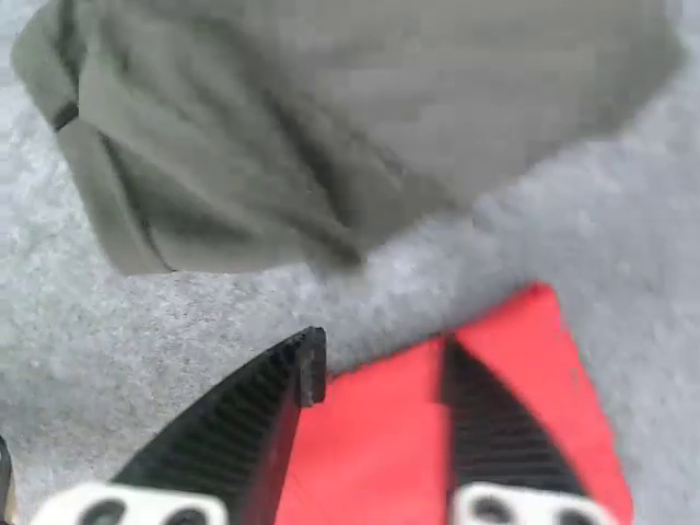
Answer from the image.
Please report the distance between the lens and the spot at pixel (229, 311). From the lens, the spot at pixel (229, 311) is about 23 centimeters away.
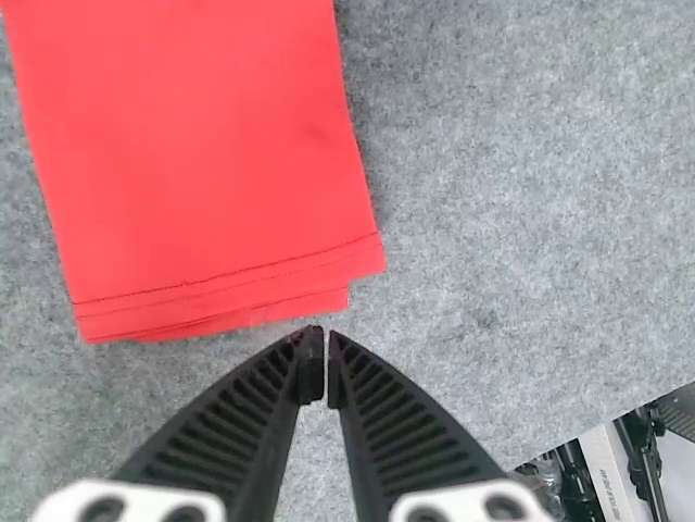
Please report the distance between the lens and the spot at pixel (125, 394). From the lens, the spot at pixel (125, 394) is about 26 centimeters away.
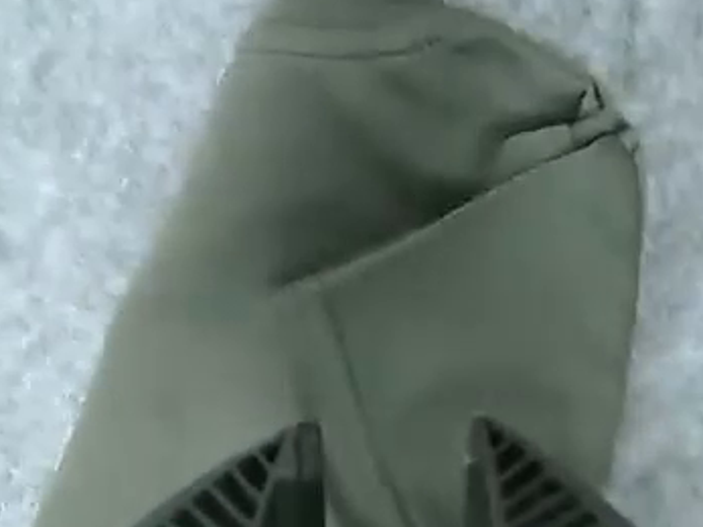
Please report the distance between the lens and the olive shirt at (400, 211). From the lens, the olive shirt at (400, 211) is about 21 centimeters away.
